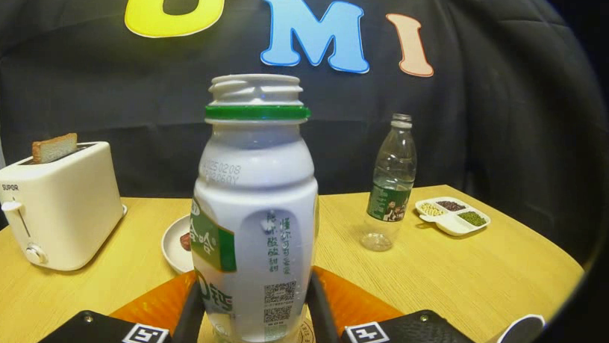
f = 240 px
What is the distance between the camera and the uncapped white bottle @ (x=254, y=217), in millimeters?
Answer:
~79 millimeters
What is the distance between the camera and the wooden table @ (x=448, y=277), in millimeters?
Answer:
~267 millimeters
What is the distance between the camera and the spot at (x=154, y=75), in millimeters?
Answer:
~452 millimeters
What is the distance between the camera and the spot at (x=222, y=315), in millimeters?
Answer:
~96 millimeters
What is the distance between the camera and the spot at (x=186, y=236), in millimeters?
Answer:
~324 millimeters
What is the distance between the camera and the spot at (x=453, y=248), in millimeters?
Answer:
~336 millimeters
